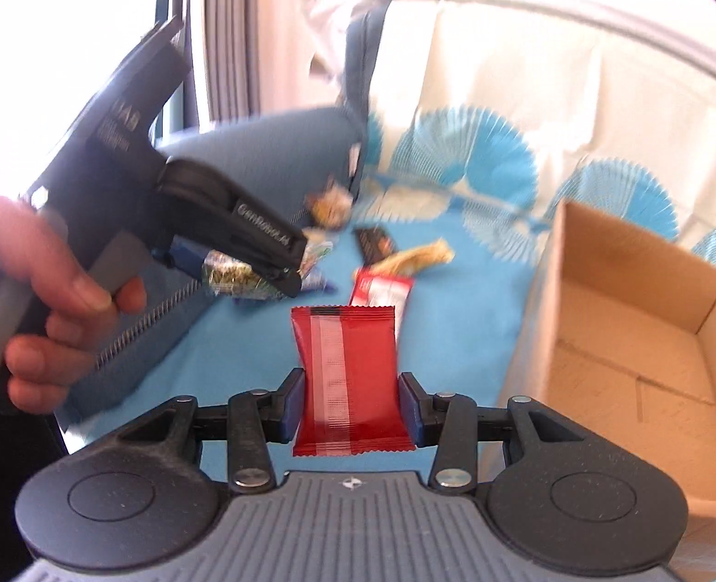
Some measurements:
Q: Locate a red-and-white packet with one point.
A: <380, 289>
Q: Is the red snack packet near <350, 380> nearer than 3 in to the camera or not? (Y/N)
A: N
